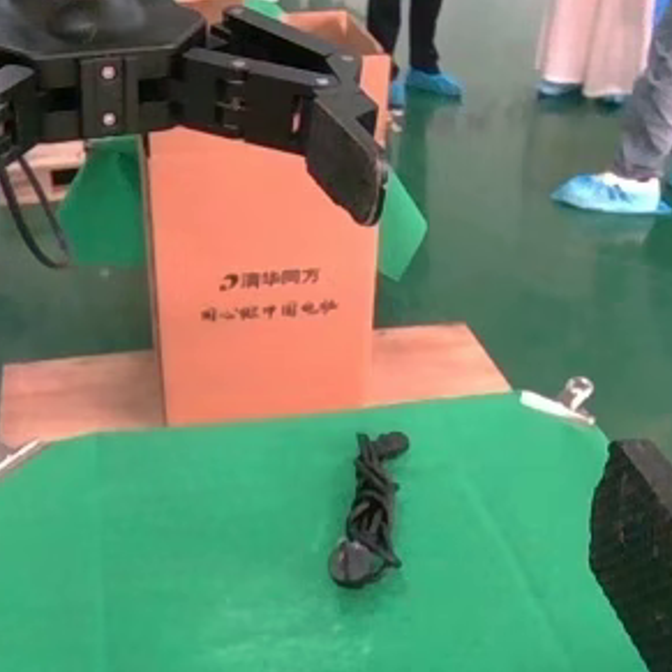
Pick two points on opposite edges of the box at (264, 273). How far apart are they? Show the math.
Real size ≈ 30.2 cm
Endpoints: (151, 278), (375, 270)
Apparent size = √((375 − 151)² + (278 − 270)²) = 224 px
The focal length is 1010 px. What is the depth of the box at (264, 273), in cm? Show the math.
Depth = focal length × real size / apparent size = 1010 × 30.2 / 224 = 136.2 cm
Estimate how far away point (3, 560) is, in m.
0.870
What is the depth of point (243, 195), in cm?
126.6
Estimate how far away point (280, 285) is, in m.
1.353
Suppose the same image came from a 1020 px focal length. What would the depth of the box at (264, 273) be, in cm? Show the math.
Depth = focal length × real size / apparent size = 1020 × 30.2 / 224 = 137.5 cm
